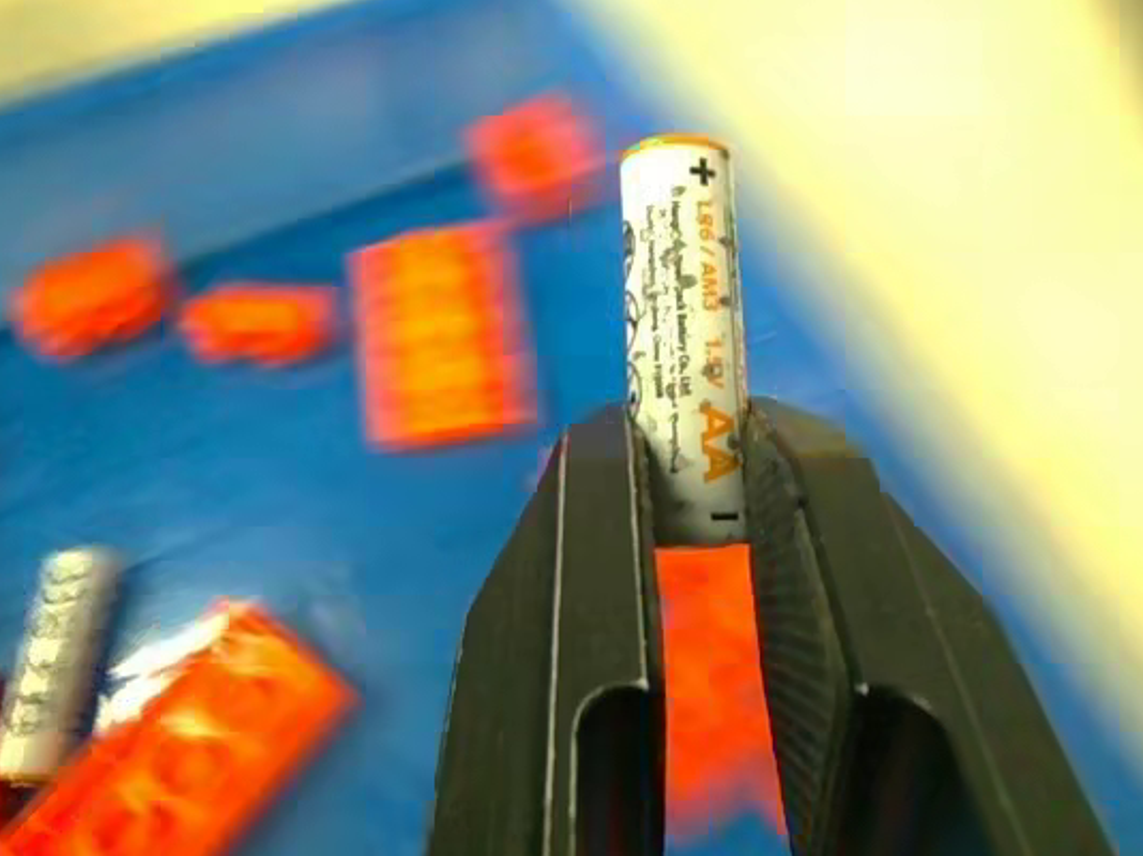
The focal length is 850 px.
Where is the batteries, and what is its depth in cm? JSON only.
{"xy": [679, 324], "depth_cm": 9.4}
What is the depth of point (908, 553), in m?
0.067
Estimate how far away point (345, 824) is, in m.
0.161
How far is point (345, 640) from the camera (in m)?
0.182
